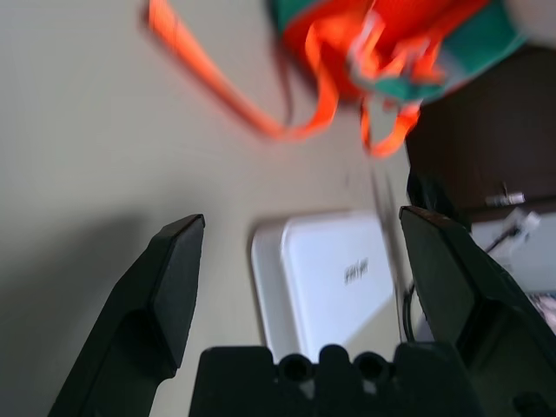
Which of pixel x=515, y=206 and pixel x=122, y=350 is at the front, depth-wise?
pixel x=122, y=350
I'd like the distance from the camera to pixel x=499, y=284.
0.077 m
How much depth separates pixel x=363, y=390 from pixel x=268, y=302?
0.148 m
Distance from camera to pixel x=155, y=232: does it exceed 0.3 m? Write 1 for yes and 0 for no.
0
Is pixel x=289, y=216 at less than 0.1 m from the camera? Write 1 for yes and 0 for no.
0
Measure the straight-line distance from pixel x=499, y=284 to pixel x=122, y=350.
0.084 m
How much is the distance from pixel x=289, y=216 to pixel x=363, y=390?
0.211 m
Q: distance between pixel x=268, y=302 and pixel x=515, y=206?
2.118 m
